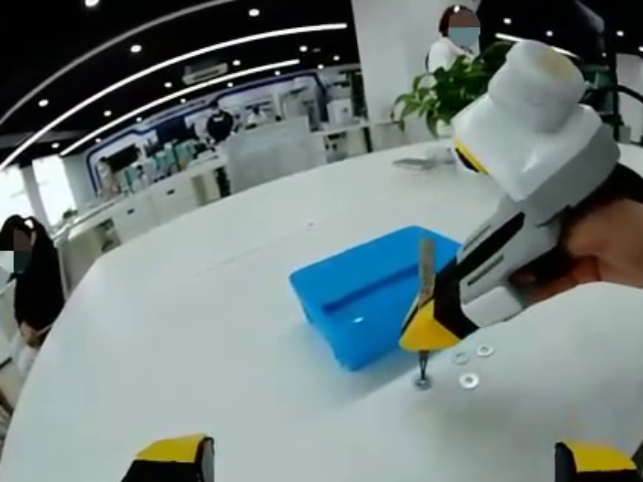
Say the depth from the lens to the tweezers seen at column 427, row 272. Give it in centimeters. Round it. 20 cm
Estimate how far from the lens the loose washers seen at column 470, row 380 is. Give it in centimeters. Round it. 22 cm
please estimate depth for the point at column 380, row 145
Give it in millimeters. 3108 mm
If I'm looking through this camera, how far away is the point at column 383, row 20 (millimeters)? 2389 mm
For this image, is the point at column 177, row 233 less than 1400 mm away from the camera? yes
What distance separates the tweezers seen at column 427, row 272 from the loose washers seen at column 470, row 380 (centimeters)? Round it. 11 cm
